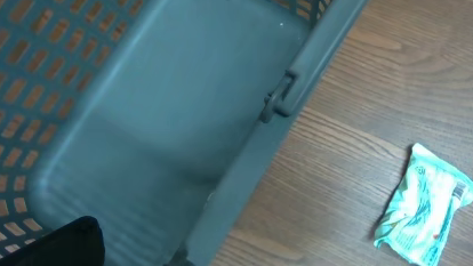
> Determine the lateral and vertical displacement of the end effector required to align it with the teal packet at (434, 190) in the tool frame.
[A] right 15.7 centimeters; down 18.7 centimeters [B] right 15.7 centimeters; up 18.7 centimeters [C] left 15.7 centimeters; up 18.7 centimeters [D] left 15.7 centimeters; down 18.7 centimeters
[A]
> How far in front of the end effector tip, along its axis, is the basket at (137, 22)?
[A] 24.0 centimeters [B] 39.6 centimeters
[B]
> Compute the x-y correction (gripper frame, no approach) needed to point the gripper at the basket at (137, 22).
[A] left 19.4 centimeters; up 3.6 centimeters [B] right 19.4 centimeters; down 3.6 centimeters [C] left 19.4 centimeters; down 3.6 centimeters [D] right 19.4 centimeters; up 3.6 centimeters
[C]
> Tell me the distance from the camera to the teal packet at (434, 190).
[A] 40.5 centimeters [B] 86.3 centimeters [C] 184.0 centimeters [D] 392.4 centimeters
[A]
